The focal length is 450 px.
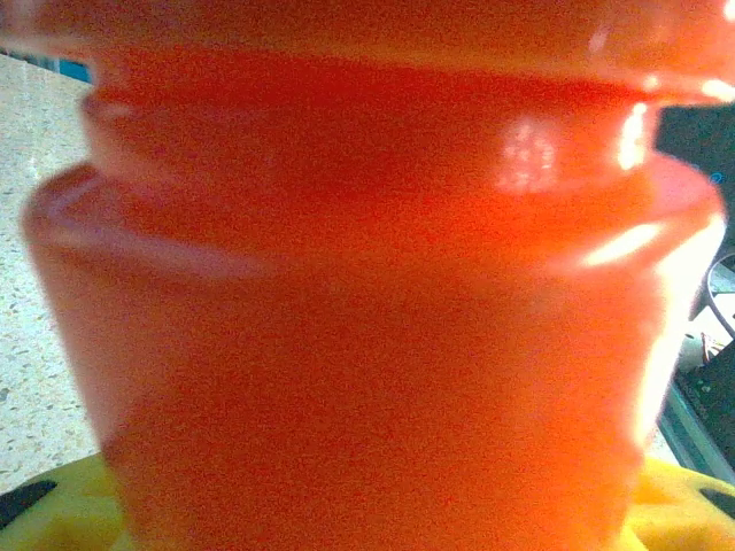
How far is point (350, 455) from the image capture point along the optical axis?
0.048 metres

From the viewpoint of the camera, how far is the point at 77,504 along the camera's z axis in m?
0.057

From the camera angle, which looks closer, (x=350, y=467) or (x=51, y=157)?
(x=350, y=467)

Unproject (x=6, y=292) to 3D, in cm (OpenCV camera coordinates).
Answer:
(-20.8, 1.0, 25.5)

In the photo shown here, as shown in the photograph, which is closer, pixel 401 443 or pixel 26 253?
pixel 401 443

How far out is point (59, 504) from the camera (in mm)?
57

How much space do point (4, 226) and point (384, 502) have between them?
0.351 meters

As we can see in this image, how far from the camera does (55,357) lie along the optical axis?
0.766ft

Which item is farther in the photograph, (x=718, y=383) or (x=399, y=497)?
(x=718, y=383)

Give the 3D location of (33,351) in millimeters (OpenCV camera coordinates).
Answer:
(-175, 40, 232)

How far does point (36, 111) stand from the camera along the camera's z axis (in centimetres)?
42.4

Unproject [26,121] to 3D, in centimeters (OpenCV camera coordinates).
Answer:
(-31.3, -14.1, 40.6)

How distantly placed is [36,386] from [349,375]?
0.788 feet

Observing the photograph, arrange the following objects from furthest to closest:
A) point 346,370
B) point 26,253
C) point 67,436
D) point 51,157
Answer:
1. point 51,157
2. point 26,253
3. point 67,436
4. point 346,370

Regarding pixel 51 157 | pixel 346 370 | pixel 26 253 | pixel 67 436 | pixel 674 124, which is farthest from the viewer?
pixel 674 124

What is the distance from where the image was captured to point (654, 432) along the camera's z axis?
34.4 centimetres

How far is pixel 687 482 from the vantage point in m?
0.062

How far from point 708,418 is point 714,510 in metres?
0.405

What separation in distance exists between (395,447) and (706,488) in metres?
0.047

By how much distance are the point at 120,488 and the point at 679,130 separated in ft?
2.297

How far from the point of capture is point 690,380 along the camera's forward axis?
398 mm

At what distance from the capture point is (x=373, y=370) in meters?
0.047

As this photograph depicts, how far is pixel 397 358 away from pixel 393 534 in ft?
0.066
